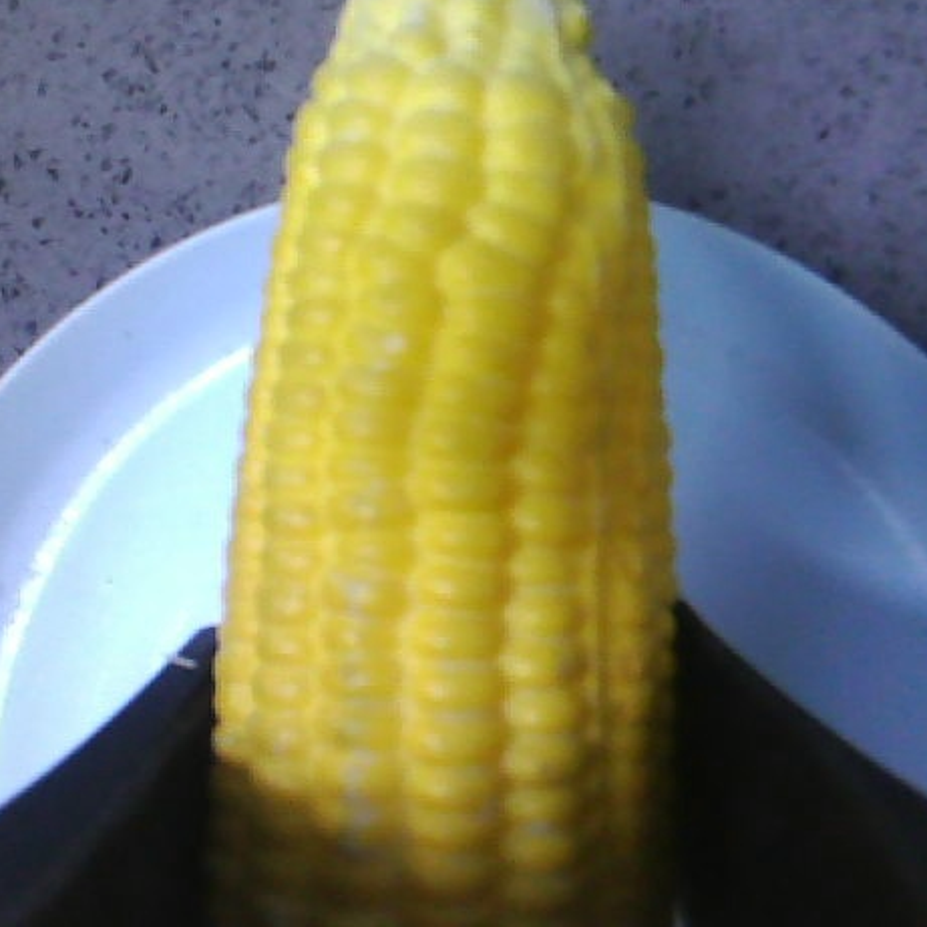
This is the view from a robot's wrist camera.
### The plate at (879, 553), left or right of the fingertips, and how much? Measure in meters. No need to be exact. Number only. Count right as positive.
0.06

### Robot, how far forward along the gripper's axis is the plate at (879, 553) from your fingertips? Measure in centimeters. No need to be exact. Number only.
3

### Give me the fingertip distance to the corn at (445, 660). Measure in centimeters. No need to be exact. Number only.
3

